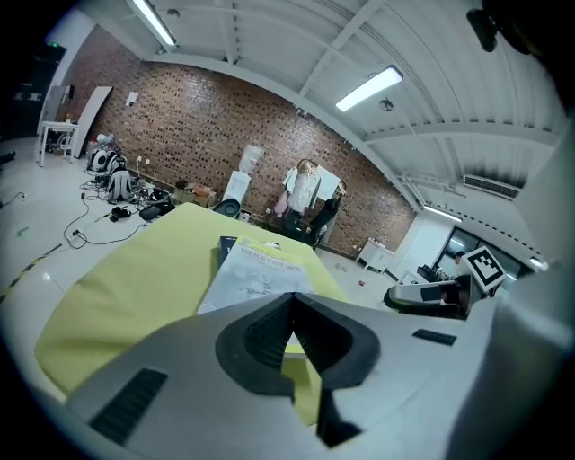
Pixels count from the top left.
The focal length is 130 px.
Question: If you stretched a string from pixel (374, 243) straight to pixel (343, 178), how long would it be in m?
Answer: approx. 2.05 m

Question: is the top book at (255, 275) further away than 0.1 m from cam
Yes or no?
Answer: yes

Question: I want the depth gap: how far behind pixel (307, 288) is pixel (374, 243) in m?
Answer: approx. 3.18 m

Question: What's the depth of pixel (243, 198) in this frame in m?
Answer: approx. 2.50 m

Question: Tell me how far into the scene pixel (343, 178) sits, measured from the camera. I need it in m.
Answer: approx. 2.82 m

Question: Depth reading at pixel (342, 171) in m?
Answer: approx. 2.76 m

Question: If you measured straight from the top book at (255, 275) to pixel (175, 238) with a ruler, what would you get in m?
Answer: approx. 0.24 m

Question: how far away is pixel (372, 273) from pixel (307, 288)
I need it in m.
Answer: approx. 4.04 m

